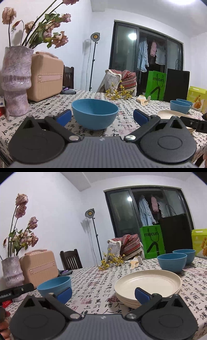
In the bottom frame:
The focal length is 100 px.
the green bag at (152,240) distance from viewpoint ... 70.4 cm.
measured distance the green bag at (152,240) to point (46,209) ... 122.8 cm.
range to point (111,302) ... 27.6 cm.
point (119,208) distance from lens ... 209.6 cm.
